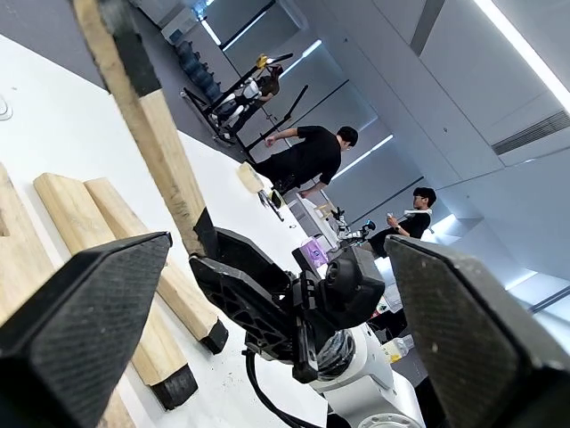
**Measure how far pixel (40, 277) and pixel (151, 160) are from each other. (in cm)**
Approx. 12.4 cm.

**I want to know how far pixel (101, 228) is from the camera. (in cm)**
Approx. 25.7 cm.

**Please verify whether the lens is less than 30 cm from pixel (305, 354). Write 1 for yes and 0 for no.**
1

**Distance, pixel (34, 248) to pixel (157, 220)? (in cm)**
Approx. 19.3 cm.

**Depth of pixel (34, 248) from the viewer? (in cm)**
Approx. 18.8 cm.

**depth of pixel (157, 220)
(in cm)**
Approx. 37.9 cm.

